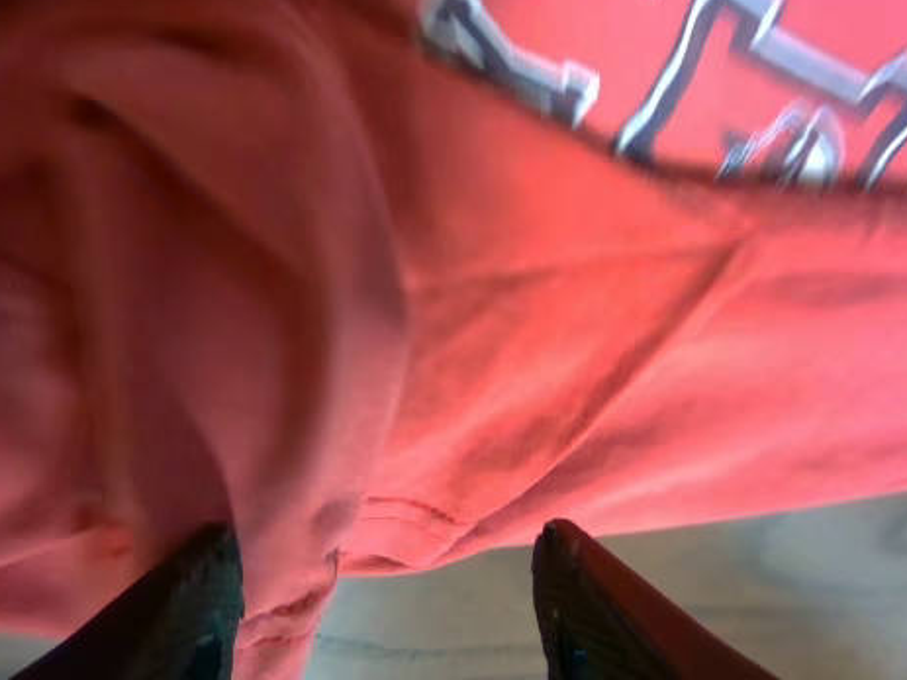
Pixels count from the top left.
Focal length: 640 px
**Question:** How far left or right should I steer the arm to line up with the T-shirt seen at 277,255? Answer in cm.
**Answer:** Something like 1.9 centimetres to the left.

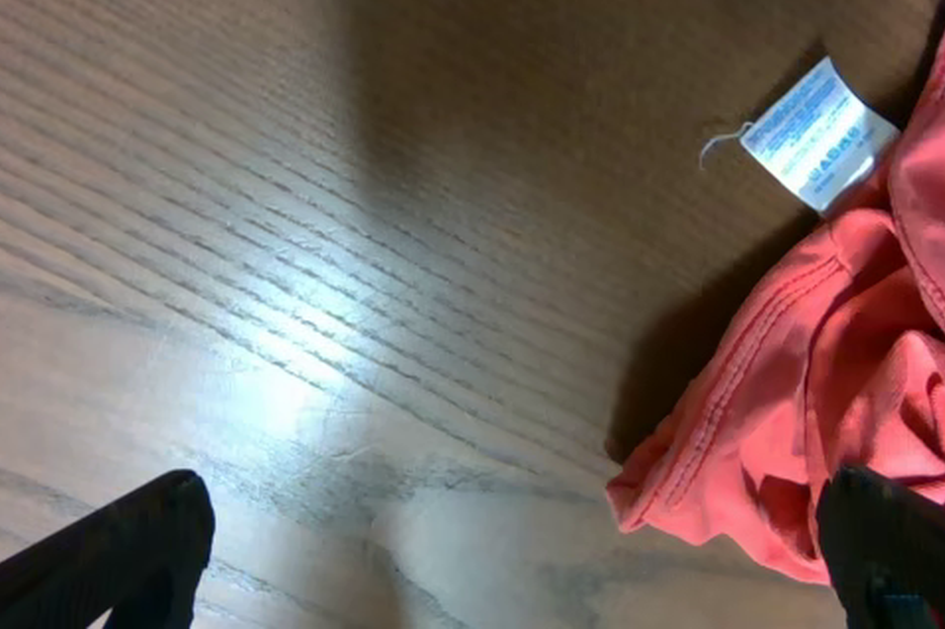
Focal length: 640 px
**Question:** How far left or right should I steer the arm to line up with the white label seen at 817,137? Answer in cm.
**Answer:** Something like 8.9 centimetres to the right.

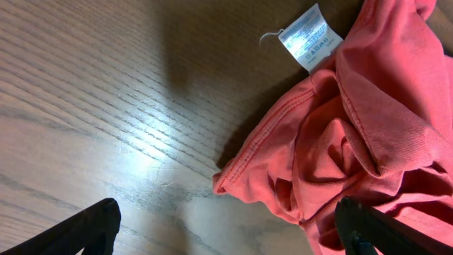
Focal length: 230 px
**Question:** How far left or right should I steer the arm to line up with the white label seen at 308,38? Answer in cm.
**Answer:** Something like 5.8 centimetres to the right.

